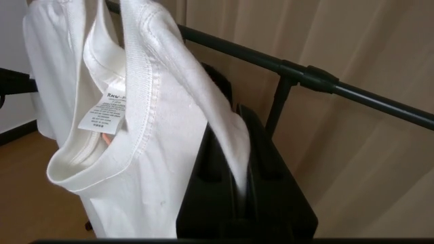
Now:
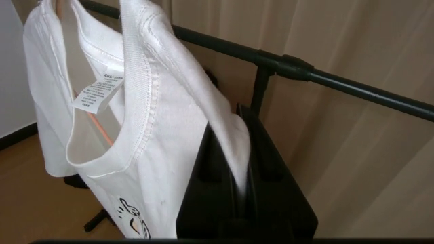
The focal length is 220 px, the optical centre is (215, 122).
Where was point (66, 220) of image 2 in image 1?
[66, 219]
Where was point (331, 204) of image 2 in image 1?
[338, 214]
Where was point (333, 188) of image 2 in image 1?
[342, 199]
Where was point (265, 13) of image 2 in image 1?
[281, 20]
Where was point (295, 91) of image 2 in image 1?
[307, 99]
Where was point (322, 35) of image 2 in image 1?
[340, 44]
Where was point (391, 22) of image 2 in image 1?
[414, 33]
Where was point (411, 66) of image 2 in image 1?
[432, 80]
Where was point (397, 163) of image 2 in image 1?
[410, 177]
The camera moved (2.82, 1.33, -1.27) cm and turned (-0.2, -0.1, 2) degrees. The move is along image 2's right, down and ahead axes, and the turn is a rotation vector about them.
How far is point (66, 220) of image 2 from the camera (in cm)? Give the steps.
Same point in image 1: (66, 219)
Lens distortion: small
Corrected for the turn = (66, 219) rotated by (0.2, 0.1, -2) degrees = (70, 223)
Disparity in x = 70 - 66 = 4 px, too small to triangulate
Depth ≈ 118.7 cm
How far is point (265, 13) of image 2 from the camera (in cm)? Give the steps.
Same point in image 1: (281, 20)
Lens distortion: small
Corrected for the turn = (281, 20) rotated by (0.2, 0.1, -2) degrees = (278, 17)
Disparity in x = 278 - 265 = 13 px
Pixels from centre = 278 - 215 = 63 px
Depth = (focal length * move right - pixels from centre * move ahead) / disparity = (220 * 2.82 - 63 * (-1.27)) / 13 = (620.4 - (-80.01)) / 13 = 700.41 / 13 = 53.9 cm
